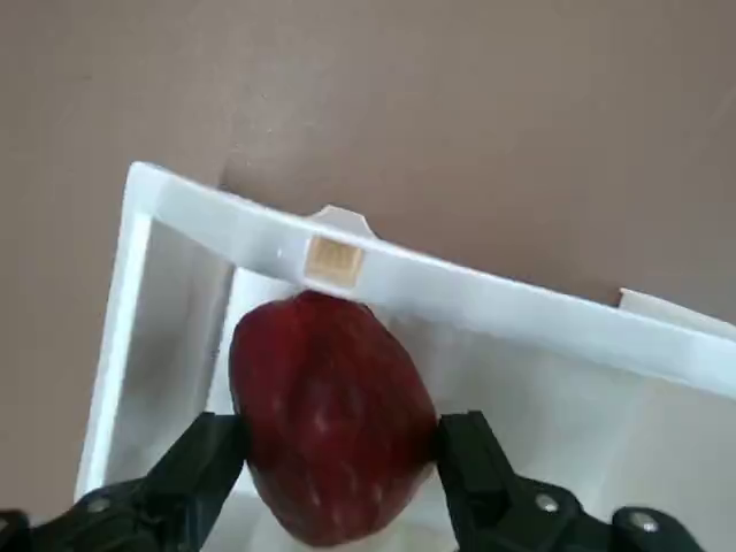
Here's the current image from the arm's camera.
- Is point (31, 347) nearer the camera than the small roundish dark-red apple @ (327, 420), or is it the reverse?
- The small roundish dark-red apple @ (327, 420)
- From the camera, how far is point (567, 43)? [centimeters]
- 17.9 centimeters
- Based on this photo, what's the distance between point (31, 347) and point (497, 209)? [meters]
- 0.211 meters
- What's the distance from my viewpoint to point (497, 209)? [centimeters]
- 19.0 centimeters
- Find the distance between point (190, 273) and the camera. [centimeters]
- 16.7 centimeters
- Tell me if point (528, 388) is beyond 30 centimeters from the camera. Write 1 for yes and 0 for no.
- 0
